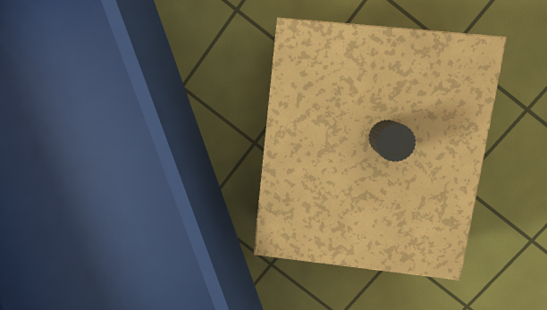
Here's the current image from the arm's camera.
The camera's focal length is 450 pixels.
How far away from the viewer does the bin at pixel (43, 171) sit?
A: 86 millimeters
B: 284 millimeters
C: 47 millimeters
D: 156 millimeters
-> B
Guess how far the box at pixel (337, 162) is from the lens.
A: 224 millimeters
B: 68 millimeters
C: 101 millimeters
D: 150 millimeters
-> A
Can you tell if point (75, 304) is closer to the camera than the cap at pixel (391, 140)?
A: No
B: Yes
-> A
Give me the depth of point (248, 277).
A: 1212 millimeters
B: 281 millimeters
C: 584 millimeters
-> B
